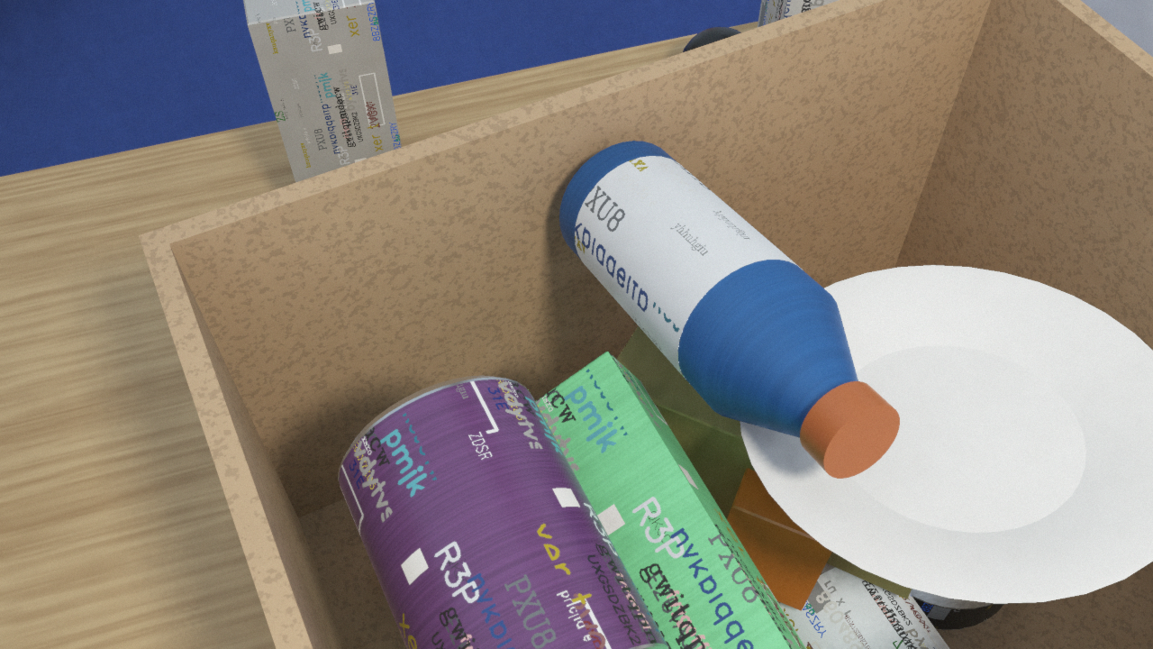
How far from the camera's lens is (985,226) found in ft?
1.861

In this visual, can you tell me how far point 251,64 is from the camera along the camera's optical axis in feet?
6.606

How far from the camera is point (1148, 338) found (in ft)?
1.609

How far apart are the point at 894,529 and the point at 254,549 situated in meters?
0.211

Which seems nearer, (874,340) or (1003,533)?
(1003,533)

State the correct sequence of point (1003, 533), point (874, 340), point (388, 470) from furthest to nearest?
point (874, 340), point (1003, 533), point (388, 470)

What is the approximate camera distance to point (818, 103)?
501 mm

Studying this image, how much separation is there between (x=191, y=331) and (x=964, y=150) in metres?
0.399

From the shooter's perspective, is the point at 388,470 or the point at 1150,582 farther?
the point at 1150,582

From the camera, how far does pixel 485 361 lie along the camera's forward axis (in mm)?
532

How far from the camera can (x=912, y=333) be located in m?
0.436

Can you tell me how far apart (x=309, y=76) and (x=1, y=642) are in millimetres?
323

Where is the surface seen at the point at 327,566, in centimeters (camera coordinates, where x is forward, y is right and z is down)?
(54.3, -12.6, 12.3)

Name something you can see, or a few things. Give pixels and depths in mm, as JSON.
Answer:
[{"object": "plate", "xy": [984, 440], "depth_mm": 397}, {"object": "box", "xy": [325, 80], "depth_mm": 575}]

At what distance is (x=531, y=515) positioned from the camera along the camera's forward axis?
328 millimetres

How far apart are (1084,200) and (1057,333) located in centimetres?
10.7

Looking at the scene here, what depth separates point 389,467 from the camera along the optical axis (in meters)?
0.340

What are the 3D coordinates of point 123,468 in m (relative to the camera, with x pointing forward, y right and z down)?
(0.581, -0.246, 0.078)
